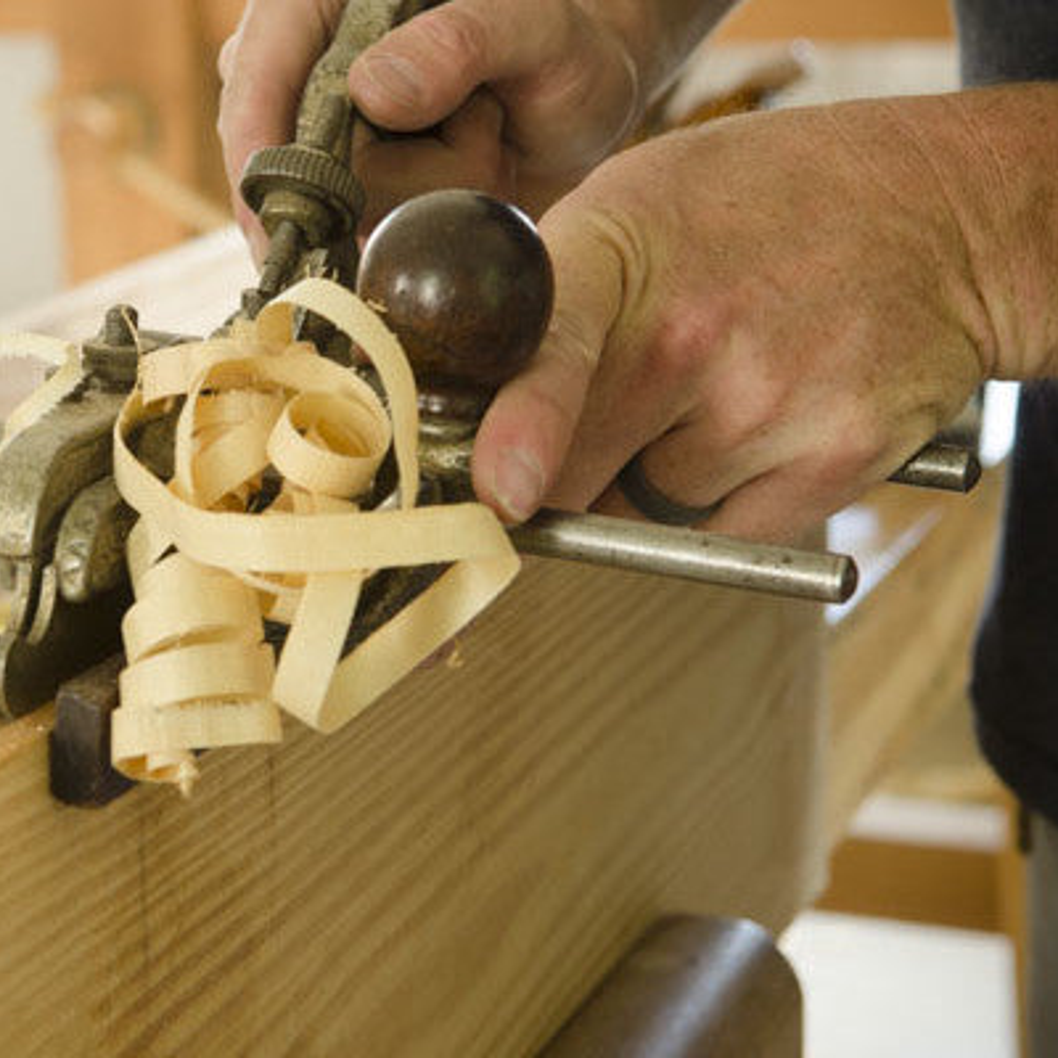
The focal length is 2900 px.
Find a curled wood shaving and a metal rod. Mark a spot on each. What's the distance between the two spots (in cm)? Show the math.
Curled wood shaving: at (273, 543), depth ≈ 56.5 cm
Metal rod: at (689, 556), depth ≈ 57.9 cm
Offset in the image plane ≈ 8.3 cm
Depth offset = 57.9 − 56.5 = 1.4 cm
Distance = √(offset in the image plane² + depth offset²) = √(8.3² + 1.4²) = 8.4 cm
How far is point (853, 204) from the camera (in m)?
0.685
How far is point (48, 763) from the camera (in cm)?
56.6
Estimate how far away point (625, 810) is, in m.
0.791
